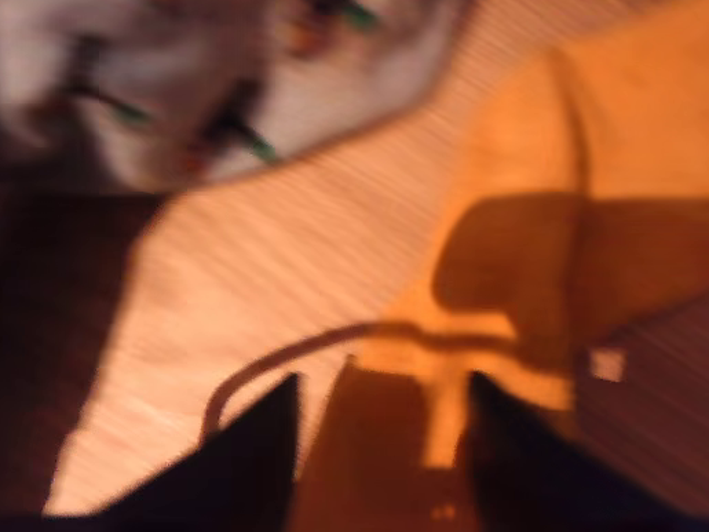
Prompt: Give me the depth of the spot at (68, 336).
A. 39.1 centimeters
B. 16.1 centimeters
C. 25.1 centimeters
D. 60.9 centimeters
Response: B

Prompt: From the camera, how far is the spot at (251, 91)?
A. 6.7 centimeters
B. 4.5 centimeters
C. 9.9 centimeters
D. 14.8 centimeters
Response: D

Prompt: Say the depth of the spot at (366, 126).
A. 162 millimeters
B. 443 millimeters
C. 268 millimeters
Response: A

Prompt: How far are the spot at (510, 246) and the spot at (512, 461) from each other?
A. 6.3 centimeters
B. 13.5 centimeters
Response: A

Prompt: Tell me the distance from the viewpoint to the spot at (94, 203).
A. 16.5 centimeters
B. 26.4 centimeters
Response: A

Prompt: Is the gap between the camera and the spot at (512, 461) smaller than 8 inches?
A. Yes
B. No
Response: A

